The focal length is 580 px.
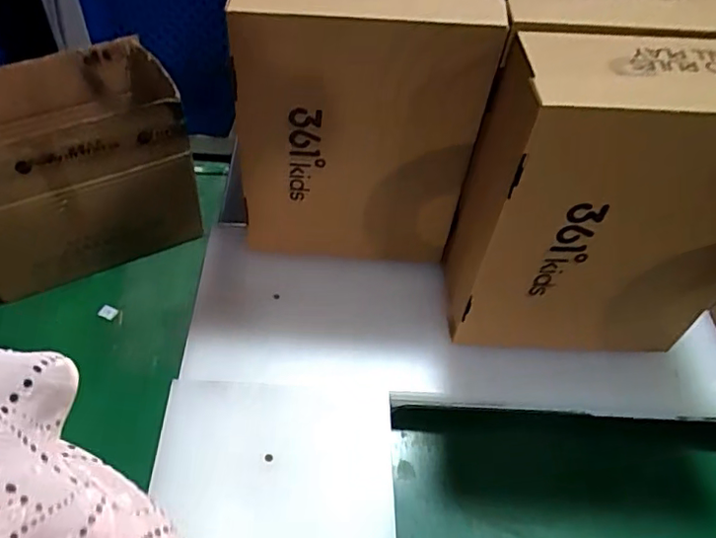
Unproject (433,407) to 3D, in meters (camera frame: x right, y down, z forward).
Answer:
(0.083, 0.154, 0.654)

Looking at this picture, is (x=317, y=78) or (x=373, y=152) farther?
(x=373, y=152)

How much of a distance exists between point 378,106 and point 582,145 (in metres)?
0.190

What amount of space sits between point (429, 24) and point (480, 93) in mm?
81

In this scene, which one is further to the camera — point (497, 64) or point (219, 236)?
point (219, 236)

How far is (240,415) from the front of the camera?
596mm

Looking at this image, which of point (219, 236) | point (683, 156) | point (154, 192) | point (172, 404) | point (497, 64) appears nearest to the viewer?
point (683, 156)

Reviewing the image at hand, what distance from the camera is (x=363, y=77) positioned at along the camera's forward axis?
54.6 centimetres

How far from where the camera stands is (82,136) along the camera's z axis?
1279 millimetres

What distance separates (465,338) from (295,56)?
1.146 ft

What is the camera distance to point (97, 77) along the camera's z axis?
1.512 meters

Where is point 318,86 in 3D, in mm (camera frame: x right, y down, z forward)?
(-39, -175, 561)

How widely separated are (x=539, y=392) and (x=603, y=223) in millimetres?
213

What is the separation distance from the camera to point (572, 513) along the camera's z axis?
62.3 centimetres

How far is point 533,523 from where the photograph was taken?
2.006ft

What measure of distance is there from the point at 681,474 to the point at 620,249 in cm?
27.7

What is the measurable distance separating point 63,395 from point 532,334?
1.752ft

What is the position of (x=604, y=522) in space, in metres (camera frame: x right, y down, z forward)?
(0.255, 0.264, 0.622)

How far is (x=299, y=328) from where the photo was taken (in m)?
0.685

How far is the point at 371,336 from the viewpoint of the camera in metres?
0.682

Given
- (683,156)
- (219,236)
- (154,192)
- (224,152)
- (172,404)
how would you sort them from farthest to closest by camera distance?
(224,152), (154,192), (219,236), (172,404), (683,156)

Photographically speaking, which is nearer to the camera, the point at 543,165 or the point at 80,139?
the point at 543,165

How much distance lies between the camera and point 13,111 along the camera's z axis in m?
1.335
